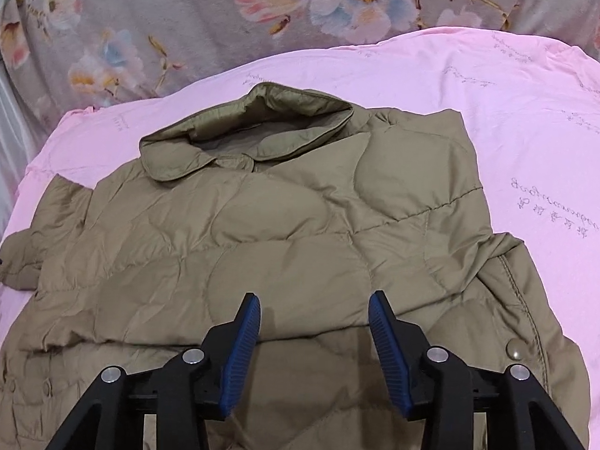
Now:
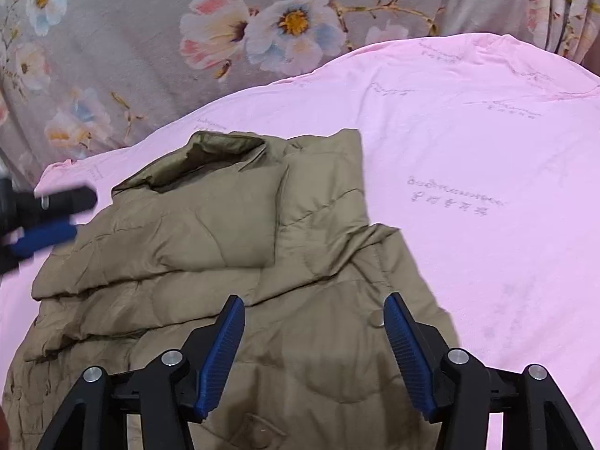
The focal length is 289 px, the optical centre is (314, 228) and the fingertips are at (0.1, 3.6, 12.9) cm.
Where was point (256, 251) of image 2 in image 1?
[363, 249]
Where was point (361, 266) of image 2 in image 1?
[489, 283]
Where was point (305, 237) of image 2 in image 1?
[424, 239]
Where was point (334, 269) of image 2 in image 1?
[465, 285]
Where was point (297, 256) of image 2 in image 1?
[418, 263]
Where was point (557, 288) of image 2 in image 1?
out of view
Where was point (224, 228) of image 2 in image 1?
[310, 211]
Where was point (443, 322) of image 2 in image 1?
[569, 354]
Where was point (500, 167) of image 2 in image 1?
[591, 187]
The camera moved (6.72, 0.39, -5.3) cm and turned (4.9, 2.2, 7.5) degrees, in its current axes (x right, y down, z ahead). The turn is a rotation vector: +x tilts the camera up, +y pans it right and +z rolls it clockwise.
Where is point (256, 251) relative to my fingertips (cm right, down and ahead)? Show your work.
Match in image 1: (363, 249)
Lens distortion: small
Corrected for the turn = (363, 249) rotated by (-4.9, -2.2, -7.5) degrees = (356, 268)
Disparity in x = 356 − 256 = 100 px
Pixels from centre = 356 − 314 = 42 px
Depth = (focal length × move right − pixels from centre × move ahead) ÷ disparity = (289 × 6.72 − 42 × (-5.3)) ÷ 100 = (1942.08 − (-222.6)) ÷ 100 = 2164.68 ÷ 100 = 21.6 cm
Right of the camera = (x − centre x) × depth ÷ focal length = (256 − 314) × 21.6 ÷ 289 = -4.3 cm
Down from the camera = (y − centre y) × depth ÷ focal length = (251 − 228) × 21.6 ÷ 289 = 1.7 cm
Offset = (right, down, depth) − fingertips = (-4.3, 1.7, 21.6) − (0.1, 3.6, 12.9) = (-4.4, -1.9, 8.7) cm
Would closing now pinch that exact spot? no
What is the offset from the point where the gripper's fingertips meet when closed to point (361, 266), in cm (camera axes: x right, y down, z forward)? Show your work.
Match in image 1: (489, 283)
Lens distortion: too large to triangulate
Estimated depth ≈ 18.3 cm
Right of the camera = (x − centre x) × depth ÷ focal length = (361 − 314) × 18.3 ÷ 289 = 3.0 cm
Down from the camera = (y − centre y) × depth ÷ focal length = (266 − 228) × 18.3 ÷ 289 = 2.4 cm
Offset = (right, down, depth) − fingertips = (3.0, 2.4, 18.3) − (0.1, 3.6, 12.9) = (2.9, -1.2, 5.4) cm
Would closing now pinch that exact spot? no
